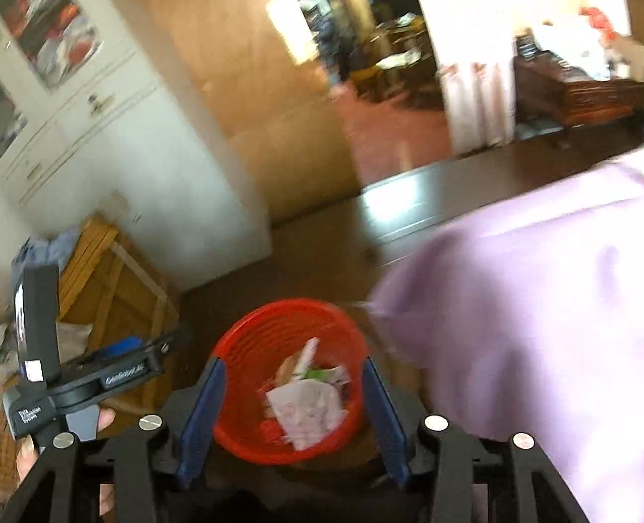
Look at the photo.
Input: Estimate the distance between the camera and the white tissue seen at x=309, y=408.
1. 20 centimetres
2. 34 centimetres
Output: 2. 34 centimetres
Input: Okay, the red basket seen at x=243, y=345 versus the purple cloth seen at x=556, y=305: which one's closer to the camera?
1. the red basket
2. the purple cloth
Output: 2. the purple cloth
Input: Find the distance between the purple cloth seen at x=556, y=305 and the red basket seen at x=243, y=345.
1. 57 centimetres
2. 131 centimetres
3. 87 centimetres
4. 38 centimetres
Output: 4. 38 centimetres
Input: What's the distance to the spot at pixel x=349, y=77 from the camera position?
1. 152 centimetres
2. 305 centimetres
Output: 2. 305 centimetres
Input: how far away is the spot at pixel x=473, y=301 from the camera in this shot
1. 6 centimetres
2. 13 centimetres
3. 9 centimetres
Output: 2. 13 centimetres
